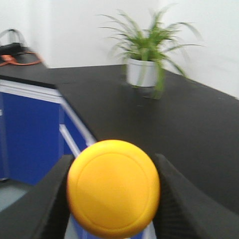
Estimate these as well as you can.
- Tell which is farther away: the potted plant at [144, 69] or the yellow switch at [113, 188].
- The potted plant.
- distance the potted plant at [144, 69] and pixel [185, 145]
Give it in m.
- Roughly 0.522m.
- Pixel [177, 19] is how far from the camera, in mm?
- Roughly 1434mm.
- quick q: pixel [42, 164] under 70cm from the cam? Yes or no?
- No.
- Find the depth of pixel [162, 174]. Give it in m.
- Roughly 0.098m.
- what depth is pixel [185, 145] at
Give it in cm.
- Roughly 75.1cm.
